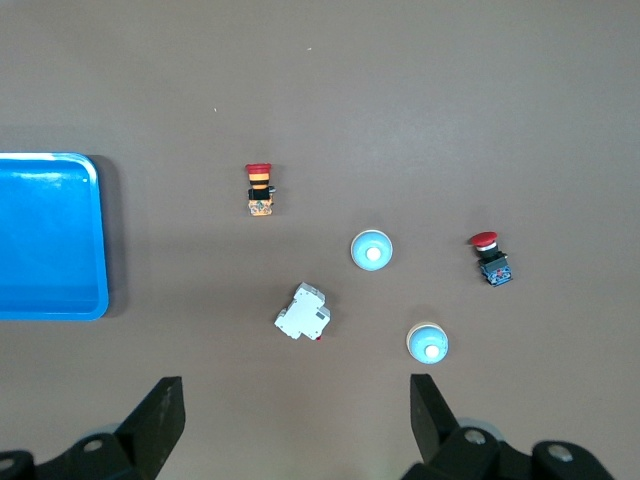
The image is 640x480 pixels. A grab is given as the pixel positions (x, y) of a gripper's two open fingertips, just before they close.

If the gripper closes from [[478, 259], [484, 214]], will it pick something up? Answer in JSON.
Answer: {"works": false, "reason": "finger_hits_object"}

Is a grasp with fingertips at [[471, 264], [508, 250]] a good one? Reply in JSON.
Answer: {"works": true}

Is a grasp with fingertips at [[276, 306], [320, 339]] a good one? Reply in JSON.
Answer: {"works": true}

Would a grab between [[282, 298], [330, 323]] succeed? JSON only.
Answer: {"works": true}

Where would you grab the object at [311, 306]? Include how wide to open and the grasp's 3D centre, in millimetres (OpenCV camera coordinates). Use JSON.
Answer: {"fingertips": [[278, 304], [332, 317]], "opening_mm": 90, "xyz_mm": [-26, 112, 622]}

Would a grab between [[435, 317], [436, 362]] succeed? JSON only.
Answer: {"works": true}

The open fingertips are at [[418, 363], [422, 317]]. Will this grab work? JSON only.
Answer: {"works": true}

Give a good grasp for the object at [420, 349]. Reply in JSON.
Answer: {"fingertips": [[403, 351], [449, 329]]}

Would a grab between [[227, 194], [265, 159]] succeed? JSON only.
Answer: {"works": false, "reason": "slips"}

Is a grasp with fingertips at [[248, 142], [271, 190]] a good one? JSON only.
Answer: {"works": false, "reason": "finger_hits_object"}

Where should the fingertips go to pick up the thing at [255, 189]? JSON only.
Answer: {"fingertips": [[244, 190], [282, 188]]}

